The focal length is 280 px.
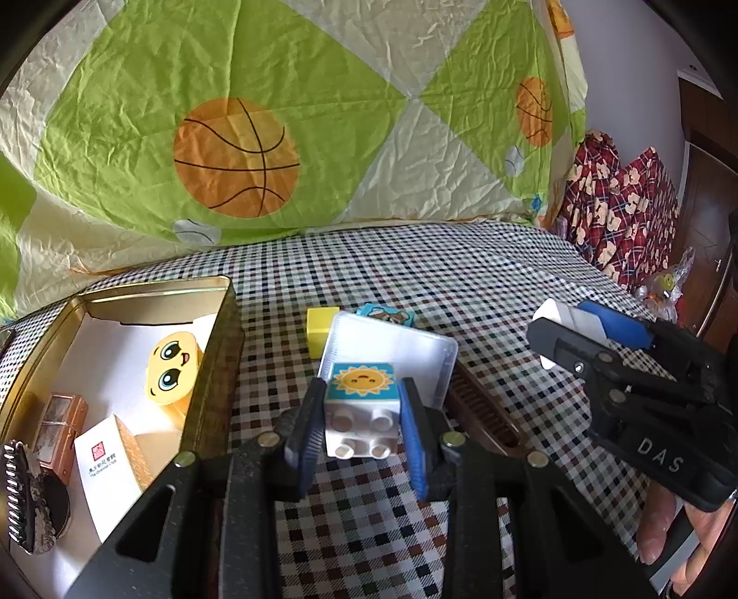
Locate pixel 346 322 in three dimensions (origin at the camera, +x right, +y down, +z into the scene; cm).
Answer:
(-0.9, 0.4, 16.9)

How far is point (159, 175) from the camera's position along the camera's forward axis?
0.237m

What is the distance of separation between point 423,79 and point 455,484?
1.459 feet

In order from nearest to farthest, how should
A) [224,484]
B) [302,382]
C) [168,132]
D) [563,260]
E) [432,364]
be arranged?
[224,484], [432,364], [302,382], [168,132], [563,260]

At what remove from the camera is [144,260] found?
12.20 inches

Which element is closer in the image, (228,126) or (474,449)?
(474,449)

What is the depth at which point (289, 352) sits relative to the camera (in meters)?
0.213

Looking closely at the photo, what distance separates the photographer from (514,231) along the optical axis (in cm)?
45.6

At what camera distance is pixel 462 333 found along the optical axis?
238 millimetres

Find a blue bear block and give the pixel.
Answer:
(384, 316)

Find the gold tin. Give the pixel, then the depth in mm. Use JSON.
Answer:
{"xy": [217, 349], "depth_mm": 151}

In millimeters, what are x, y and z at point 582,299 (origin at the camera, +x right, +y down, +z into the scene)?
(304, -21, 300)

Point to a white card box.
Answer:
[108, 465]

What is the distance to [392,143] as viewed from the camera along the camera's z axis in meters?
0.337

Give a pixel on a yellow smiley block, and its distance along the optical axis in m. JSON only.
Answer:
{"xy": [172, 368], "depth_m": 0.140}

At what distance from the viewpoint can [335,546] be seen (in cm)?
10.3

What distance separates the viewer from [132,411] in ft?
0.467

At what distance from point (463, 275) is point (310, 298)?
18.5cm

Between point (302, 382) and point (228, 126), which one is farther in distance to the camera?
point (228, 126)

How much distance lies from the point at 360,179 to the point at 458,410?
0.316 meters

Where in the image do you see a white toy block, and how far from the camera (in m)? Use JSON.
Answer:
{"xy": [362, 413], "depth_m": 0.108}

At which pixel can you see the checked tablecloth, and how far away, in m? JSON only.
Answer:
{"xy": [461, 295], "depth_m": 0.287}

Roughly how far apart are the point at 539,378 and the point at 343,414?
178 millimetres
